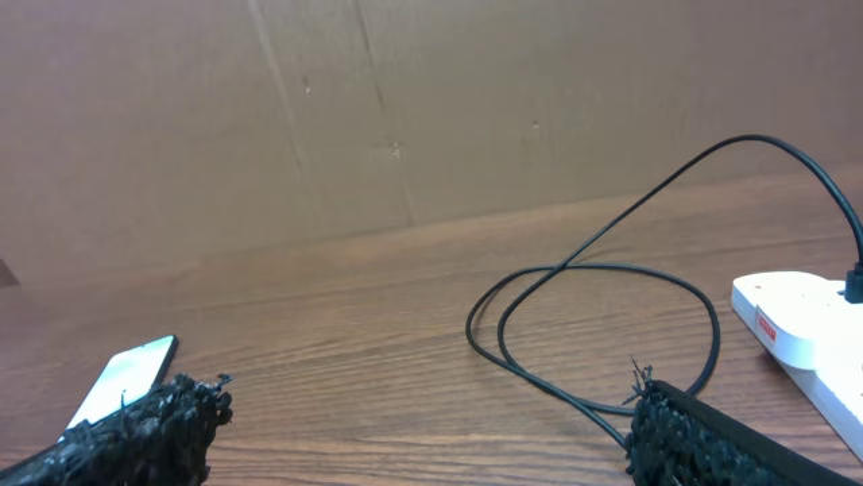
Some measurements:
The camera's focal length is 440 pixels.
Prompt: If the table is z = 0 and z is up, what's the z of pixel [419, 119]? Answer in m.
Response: 0.148 m.

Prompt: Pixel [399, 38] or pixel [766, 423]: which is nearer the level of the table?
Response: Pixel [766, 423].

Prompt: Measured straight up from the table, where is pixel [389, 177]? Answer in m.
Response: 0.079 m.

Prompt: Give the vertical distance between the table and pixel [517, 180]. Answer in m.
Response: 0.043 m.

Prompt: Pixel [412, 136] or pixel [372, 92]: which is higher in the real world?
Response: Pixel [372, 92].

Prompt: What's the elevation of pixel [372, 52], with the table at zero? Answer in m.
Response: 0.241 m.

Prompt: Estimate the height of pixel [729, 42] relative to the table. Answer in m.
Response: 0.163 m.

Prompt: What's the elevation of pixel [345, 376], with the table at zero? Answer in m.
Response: 0.000 m.

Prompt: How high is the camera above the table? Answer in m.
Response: 0.259 m.

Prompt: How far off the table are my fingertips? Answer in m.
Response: 0.187 m.

